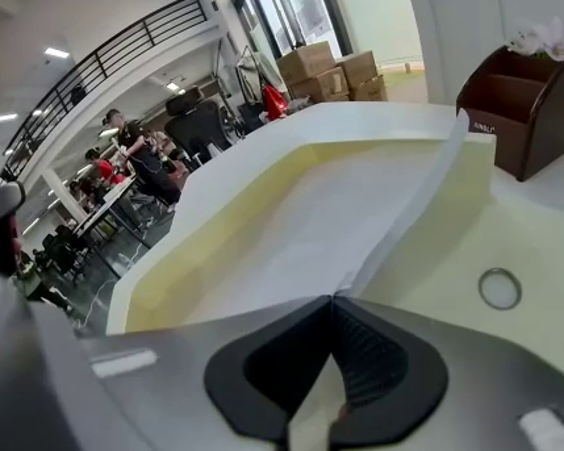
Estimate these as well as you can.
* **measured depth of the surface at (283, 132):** 22.2 in
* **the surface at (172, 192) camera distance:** 122.4 in
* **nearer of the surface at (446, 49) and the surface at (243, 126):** The surface at (446, 49)
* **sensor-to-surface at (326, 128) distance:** 16.7 in
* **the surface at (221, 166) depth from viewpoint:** 22.8 in
